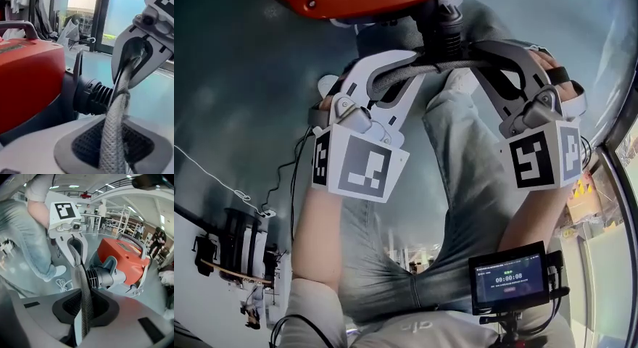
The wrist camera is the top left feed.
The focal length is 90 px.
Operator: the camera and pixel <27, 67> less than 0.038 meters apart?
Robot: no
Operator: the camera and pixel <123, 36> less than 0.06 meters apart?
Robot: no
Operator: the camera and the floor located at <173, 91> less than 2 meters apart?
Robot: yes
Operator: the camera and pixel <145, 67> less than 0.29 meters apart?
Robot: yes
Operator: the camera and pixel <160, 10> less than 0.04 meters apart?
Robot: no
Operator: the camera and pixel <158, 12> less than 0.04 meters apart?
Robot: no
